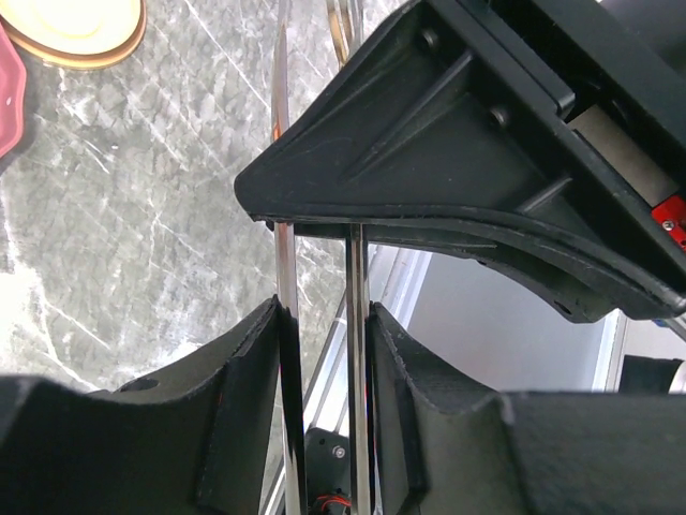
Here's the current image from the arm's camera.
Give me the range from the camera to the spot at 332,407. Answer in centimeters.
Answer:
43.8
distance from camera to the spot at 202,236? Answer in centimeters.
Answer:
38.0
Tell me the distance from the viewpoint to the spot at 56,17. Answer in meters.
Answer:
0.322
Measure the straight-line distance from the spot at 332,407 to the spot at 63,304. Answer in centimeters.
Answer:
26.5
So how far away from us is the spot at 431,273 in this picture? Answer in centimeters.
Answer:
52.0
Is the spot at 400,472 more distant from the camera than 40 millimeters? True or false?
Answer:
True.
